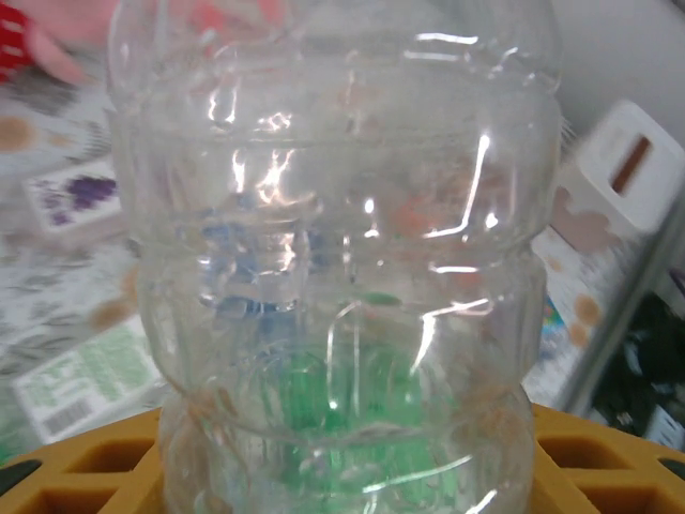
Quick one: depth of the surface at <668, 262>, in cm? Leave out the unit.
60.4
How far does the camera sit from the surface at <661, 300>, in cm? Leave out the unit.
56.4
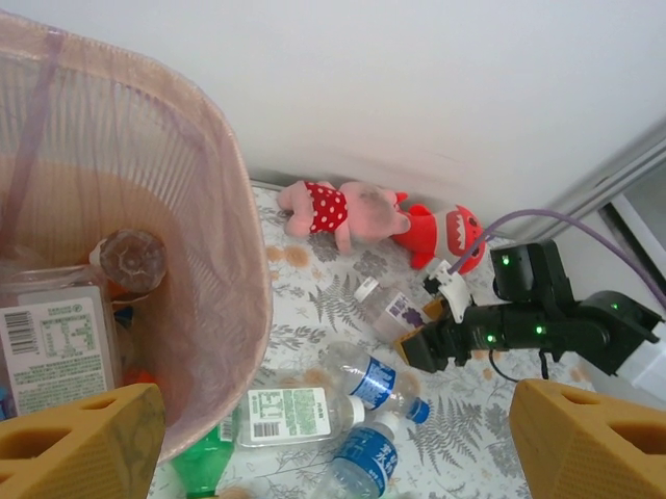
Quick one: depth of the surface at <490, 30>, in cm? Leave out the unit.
55.7
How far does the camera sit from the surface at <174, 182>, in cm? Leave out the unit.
30.3
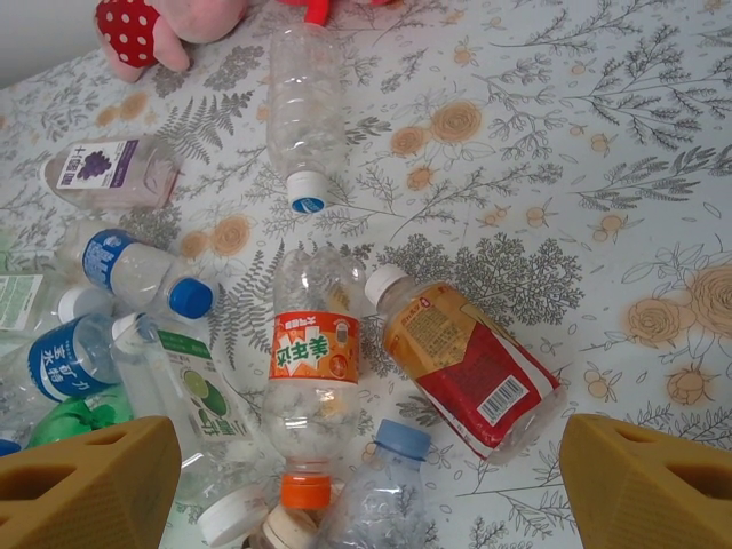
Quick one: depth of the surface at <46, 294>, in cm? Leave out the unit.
40.0
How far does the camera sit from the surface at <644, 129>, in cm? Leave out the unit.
30.5
